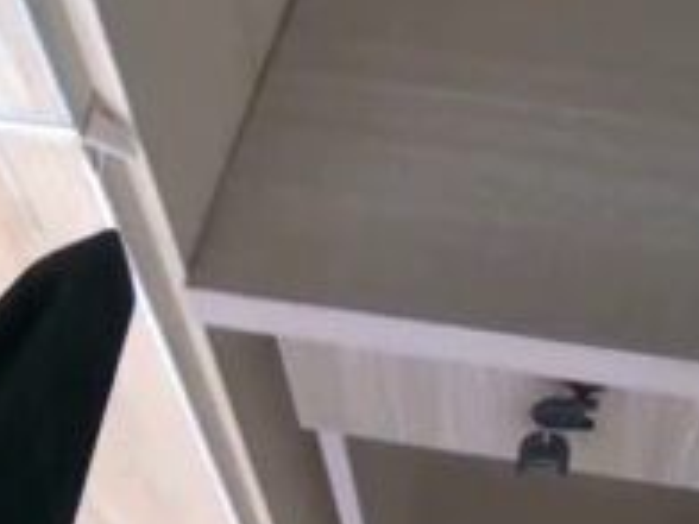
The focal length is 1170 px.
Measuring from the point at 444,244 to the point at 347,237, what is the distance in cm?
4.1

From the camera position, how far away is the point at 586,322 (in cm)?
47.9

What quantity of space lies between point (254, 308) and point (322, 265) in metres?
0.033

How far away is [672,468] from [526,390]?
103 millimetres

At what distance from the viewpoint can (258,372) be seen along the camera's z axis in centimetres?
61.1

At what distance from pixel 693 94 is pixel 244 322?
234 millimetres

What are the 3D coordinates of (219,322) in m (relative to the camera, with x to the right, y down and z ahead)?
(-0.055, 0.027, 0.515)

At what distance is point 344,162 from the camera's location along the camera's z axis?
539 mm

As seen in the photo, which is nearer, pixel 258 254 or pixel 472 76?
pixel 258 254

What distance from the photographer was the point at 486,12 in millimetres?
592

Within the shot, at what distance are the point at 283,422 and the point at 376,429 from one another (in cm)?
8.8

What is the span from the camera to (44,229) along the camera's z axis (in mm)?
465

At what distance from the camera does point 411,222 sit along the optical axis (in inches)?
20.33

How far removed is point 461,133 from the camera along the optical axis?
545 millimetres

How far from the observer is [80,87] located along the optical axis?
40.7 cm

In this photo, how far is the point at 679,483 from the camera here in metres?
0.580

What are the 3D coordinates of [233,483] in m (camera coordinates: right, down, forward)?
(-0.061, 0.120, 0.646)

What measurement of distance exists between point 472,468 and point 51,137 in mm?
710

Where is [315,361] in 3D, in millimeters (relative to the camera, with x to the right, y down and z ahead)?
(-15, 47, 554)
